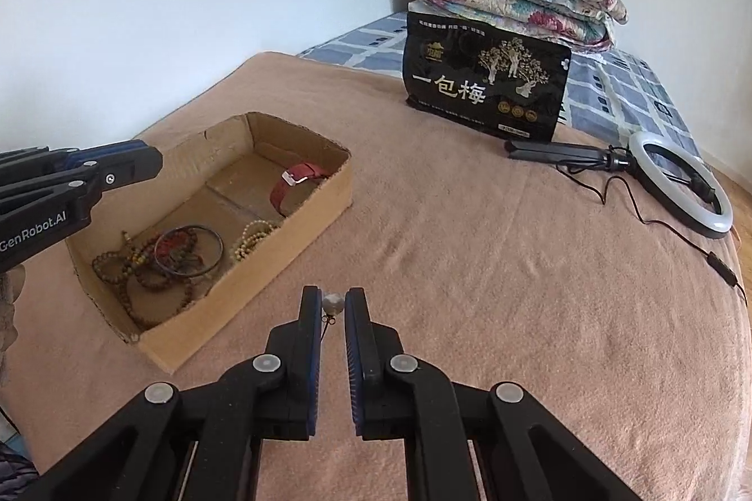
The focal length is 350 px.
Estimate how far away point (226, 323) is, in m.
0.270
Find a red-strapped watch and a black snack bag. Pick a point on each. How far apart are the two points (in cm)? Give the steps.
Red-strapped watch: at (303, 170), depth ≈ 31.2 cm
Black snack bag: at (481, 76), depth ≈ 41.7 cm
Gap across the image ≈ 27.3 cm
Depth gap = 41.7 − 31.2 = 10.5 cm
Distance = √(gap across the image² + depth gap²) = √(27.3² + 10.5²) = 29.2 cm
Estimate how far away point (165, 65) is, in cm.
52.7
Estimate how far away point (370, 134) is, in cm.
46.3
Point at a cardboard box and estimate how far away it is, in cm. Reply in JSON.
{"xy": [216, 180], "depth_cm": 39.9}
